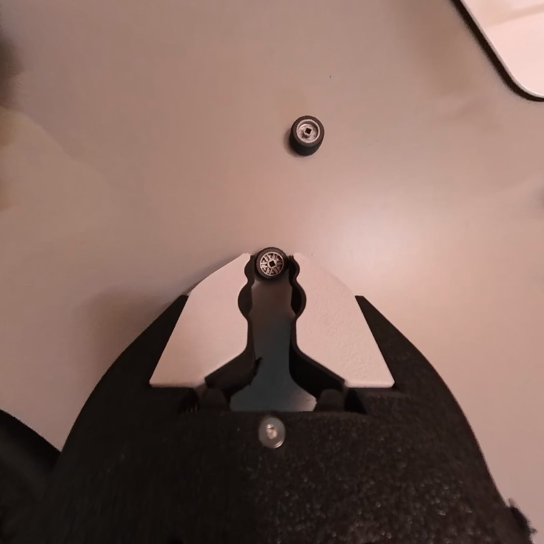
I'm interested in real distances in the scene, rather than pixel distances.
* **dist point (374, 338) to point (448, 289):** 11 cm.
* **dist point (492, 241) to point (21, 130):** 31 cm.
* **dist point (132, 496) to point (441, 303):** 18 cm.
